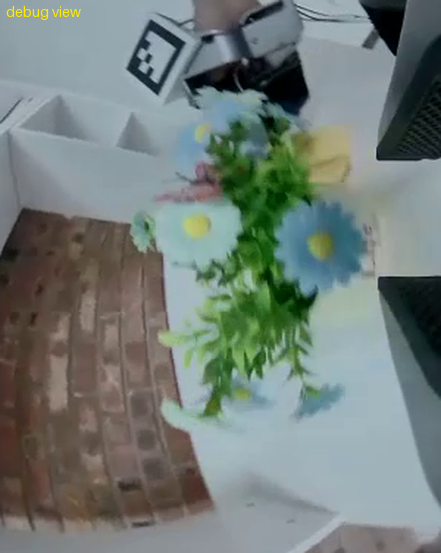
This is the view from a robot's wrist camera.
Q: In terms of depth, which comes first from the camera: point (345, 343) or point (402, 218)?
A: In the depth comparison of point (345, 343) and point (402, 218), the closer one is point (402, 218).
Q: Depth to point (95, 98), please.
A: The estimated depth of point (95, 98) from the camera is 51.8 centimeters.
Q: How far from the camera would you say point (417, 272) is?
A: Point (417, 272) has a depth from the camera of 13.2 centimeters.
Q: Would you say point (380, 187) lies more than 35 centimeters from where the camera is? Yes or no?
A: No
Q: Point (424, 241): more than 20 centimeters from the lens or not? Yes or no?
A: No
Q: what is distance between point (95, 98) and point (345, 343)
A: The distance of point (95, 98) from point (345, 343) is about 84.6 centimeters.
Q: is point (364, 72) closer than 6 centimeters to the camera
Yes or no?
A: No
